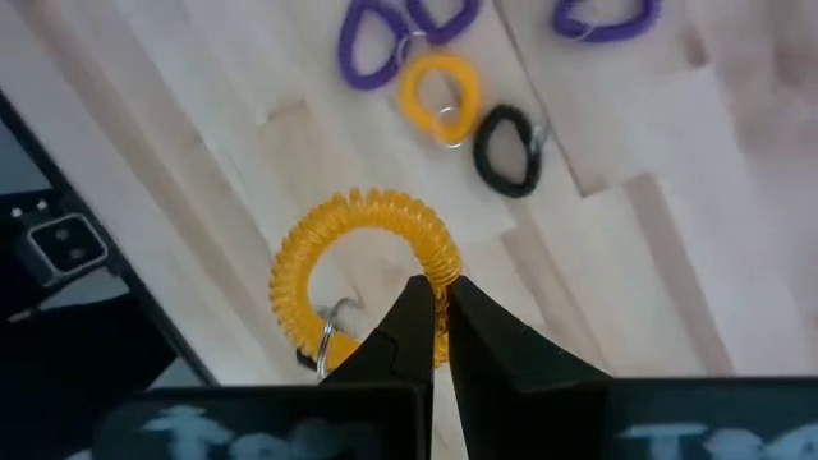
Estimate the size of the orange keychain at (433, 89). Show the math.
Actual span ≈ 5.3 cm
Edge pixels: (403, 71), (477, 114)
Apparent span = sqrt((477 - 403)^2 + (114 - 71)^2) = 86 px
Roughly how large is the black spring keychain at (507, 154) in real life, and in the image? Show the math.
Actual span ≈ 5.3 cm
Edge pixels: (502, 193), (514, 107)
Apparent span = sqrt((514 - 502)^2 + (193 - 107)^2) = 87 px
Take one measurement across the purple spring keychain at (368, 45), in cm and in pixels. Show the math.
Actual span ≈ 4.6 cm
Edge pixels: (338, 45), (410, 45)
Apparent span = 410 - 338 = 72 px
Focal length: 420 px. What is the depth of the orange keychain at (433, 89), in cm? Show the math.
Depth = focal length * actual span / apparent span = 420 * 5.3 / 86 = 25.9 cm
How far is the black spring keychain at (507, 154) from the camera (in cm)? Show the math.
Depth = focal length * actual span / apparent span = 420 * 5.3 / 87 = 25.6 cm
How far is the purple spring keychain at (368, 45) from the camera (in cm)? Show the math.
Depth = focal length * actual span / apparent span = 420 * 4.6 / 72 = 26.8 cm
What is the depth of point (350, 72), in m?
0.264
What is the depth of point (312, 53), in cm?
26.9
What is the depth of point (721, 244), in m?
0.254
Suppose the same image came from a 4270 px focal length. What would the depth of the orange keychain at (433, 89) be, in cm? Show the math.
Depth = focal length * actual span / apparent span = 4270 * 5.3 / 86 = 263.2 cm
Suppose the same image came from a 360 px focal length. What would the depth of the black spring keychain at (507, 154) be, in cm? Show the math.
Depth = focal length * actual span / apparent span = 360 * 5.3 / 87 = 21.9 cm
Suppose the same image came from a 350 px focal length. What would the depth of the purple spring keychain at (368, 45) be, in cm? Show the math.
Depth = focal length * actual span / apparent span = 350 * 4.6 / 72 = 22.4 cm
